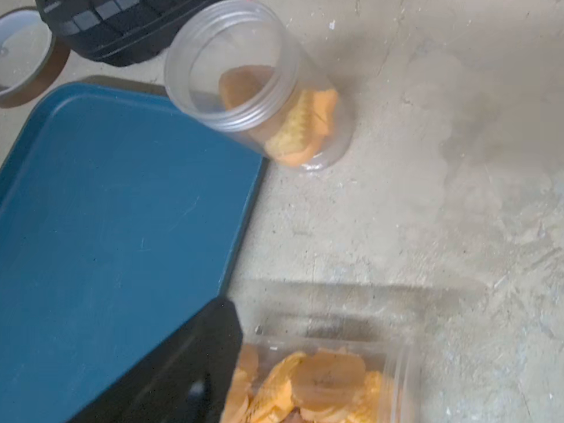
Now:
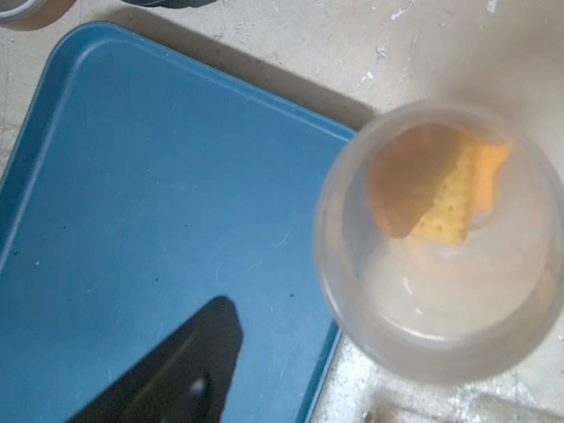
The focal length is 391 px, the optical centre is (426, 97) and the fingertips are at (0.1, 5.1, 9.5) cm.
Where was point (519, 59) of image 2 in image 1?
[352, 51]
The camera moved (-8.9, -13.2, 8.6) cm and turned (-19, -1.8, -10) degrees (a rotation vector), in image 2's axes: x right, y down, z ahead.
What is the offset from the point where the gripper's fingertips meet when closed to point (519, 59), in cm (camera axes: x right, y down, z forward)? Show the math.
Match in image 1: (352, 51)
Lens distortion: small
Corrected for the turn = (352, 51) rotated by (19, 1.8, 10) degrees = (380, -103)
Shift in y = -103 - 59 = -162 px
Pixels from centre = -103 - 97 = -200 px
Depth = (focal length * move down - pixels from centre * move ahead) / shift = (391 * (-13.2) - (-200) * 8.6) / (-162) = (-5161.2 - (-1720)) / (-162) = -3441.2 / (-162) = 21.2 cm
Right of the camera ≈ 5.1 cm
Down from the camera ≈ -1.9 cm
From the fingertips = (right, down, depth) - fingertips = (5.1, -1.9, 21.2) - (0.1, 5.1, 9.5) = (5.0, -7.0, 11.7) cm
Would the fingertips close on that exact spot? no
